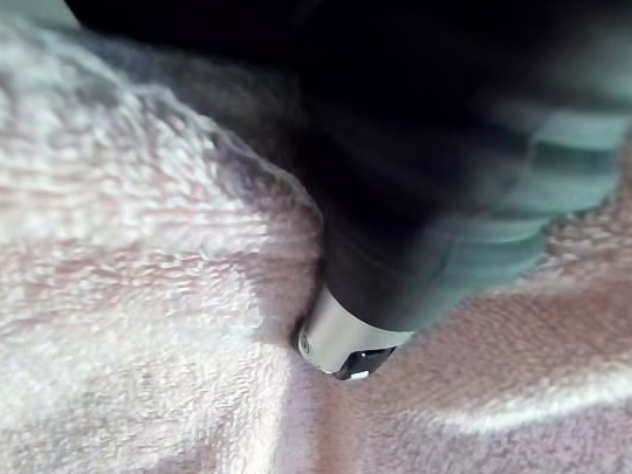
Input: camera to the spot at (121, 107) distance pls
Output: ~6.8 centimeters
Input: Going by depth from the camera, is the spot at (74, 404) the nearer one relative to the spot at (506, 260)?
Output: No
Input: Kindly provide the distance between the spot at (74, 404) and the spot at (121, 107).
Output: ~7.9 centimeters
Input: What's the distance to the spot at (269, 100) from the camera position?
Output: ~8.1 centimeters
